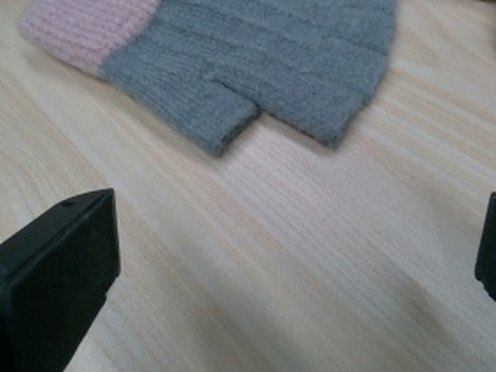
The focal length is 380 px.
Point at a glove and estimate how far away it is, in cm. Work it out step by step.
Pixel: (225, 42)
Edges: (27, 38), (380, 77)
Size in the image = √((380 - 27)² + (77 - 38)²) = 355 px
Physical size ≈ 16.3 cm
Distance from the camera = focal length × physical size / size in the image = 380 × 16.3 / 355 = 17.4 cm
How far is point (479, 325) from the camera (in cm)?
11.1
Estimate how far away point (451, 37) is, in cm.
16.7
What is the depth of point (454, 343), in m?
0.110
